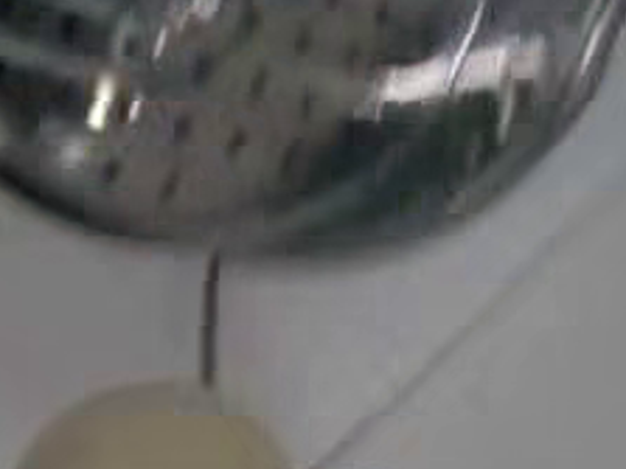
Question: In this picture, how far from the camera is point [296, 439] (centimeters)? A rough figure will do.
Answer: 58 centimeters

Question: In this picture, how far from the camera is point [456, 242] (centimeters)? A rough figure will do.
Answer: 63 centimeters

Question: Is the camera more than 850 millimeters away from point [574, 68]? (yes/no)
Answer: No

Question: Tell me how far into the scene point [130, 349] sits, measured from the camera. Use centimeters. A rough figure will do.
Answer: 52 centimeters

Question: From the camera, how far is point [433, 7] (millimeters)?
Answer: 383 millimeters

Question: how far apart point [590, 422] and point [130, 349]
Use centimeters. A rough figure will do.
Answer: 37 centimeters

